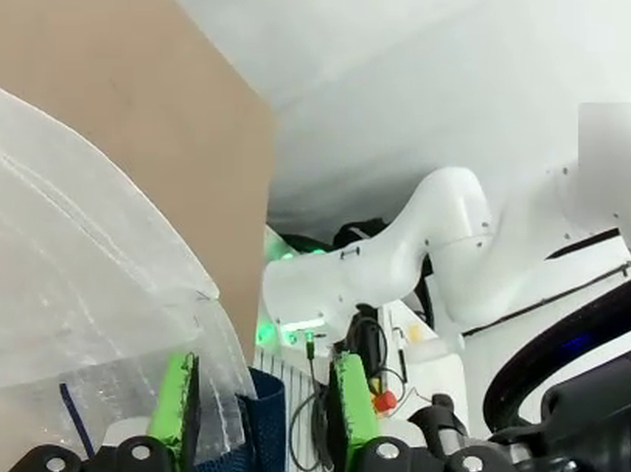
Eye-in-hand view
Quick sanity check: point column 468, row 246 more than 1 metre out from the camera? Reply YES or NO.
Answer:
NO
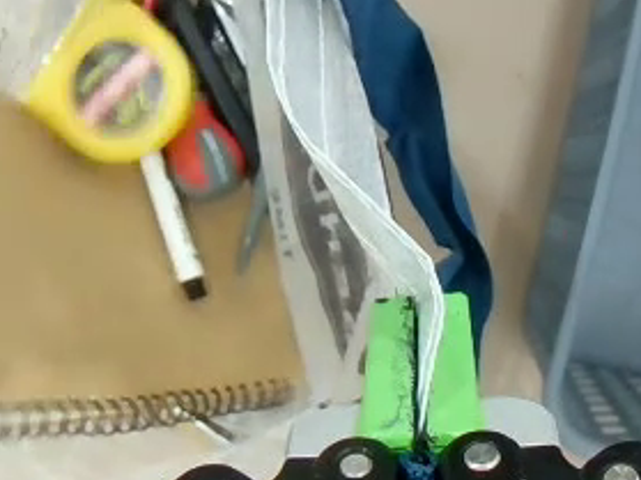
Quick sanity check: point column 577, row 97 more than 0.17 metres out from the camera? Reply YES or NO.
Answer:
YES
